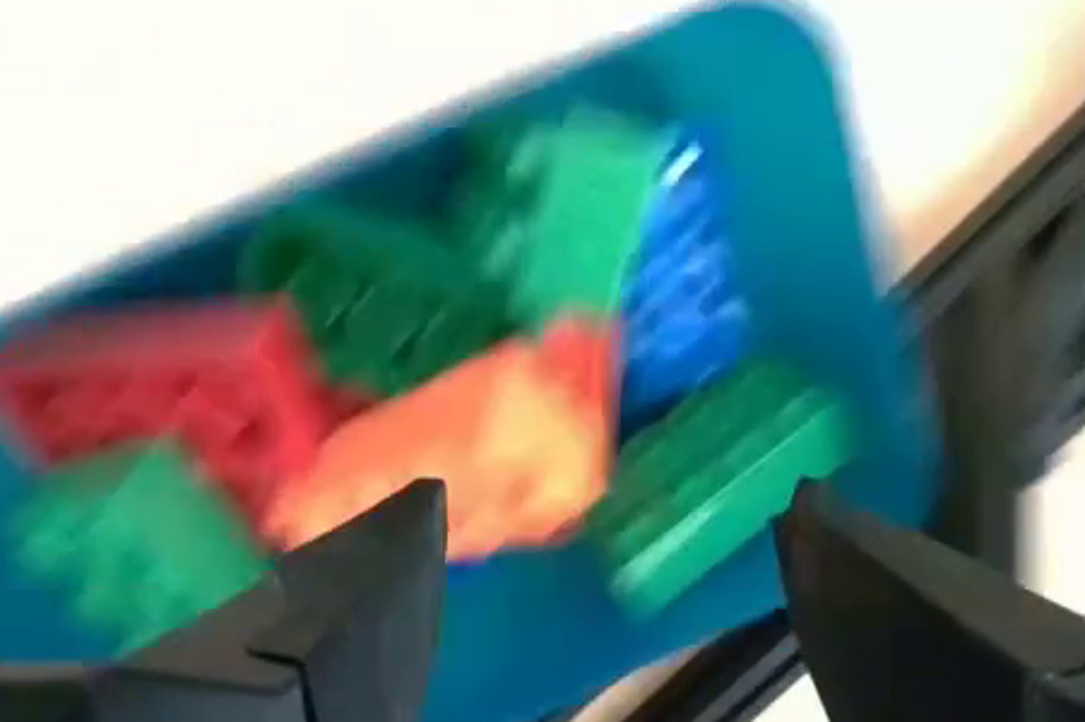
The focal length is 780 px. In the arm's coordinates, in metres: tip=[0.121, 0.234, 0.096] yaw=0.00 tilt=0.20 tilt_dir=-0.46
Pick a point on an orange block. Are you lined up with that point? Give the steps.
Orange block: pixel (499, 429)
Where the gripper would land: (556, 362)
Error right in the picture ≈ -0.012 m
Error up in the picture ≈ -0.011 m
Picture right, in the arm's axes = (cos(yaw), sin(yaw)) = (cos(0.00), sin(0.00)) = (1.000, 0.000)
Picture up, in the arm's axes = (-sin(yaw), cos(yaw)) = (0.000, 1.000)
Move = error right × picture right + error up × picture up = -0.012 × (1.000, 0.000) + (-0.011) × (0.000, 1.000) = (-0.012, -0.011) m
New position = tip + move = (0.121, 0.234) + (-0.012, -0.011) = (0.109, 0.223) m
Distance to move = √((-0.012)² + (-0.011)²) = 0.016 m
Lined up (within 0.02 m)? 0.016 < 0.02, so yes
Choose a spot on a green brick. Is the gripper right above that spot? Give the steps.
Green brick: pixel (402, 309)
Where the gripper would land: (556, 362)
Error right in the picture ≈ -0.028 m
Error up in the picture ≈ 0.007 m
Picture right, in the arm's axes = (cos(yaw), sin(yaw)) = (cos(0.00), sin(0.00)) = (1.000, 0.000)
Picture up, in the arm's axes = (-sin(yaw), cos(yaw)) = (0.000, 1.000)
Move = error right × picture right + error up × picture up = -0.028 × (1.000, 0.000) + 0.007 × (0.000, 1.000) = (-0.028, 0.007) m
New position = tip + move = (0.121, 0.234) + (-0.028, 0.007) = (0.093, 0.241) m
Distance to move = √((-0.028)² + 0.007²) = 0.029 m
Lined up (within 0.02 m)? 0.029 ≥ 0.02, so no
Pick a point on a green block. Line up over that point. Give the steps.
Green block: pixel (718, 463)
Where the gripper would land: (556, 362)
Error right in the picture ≈ 0.040 m
Error up in the picture ≈ -0.032 m
Picture right, in the arm's axes = (cos(yaw), sin(yaw)) = (cos(0.00), sin(0.00)) = (1.000, 0.000)
Picture up, in the arm's axes = (-sin(yaw), cos(yaw)) = (0.000, 1.000)
Move = error right × picture right + error up × picture up = 0.040 × (1.000, 0.000) + (-0.032) × (0.000, 1.000) = (0.040, -0.032) m
New position = tip + move = (0.121, 0.234) + (0.040, -0.032) = (0.161, 0.202) m
Distance to move = √(0.040² + (-0.032)²) = 0.051 m
Lined up before moving (within 0.02 m)? 0.051 ≥ 0.02, so no
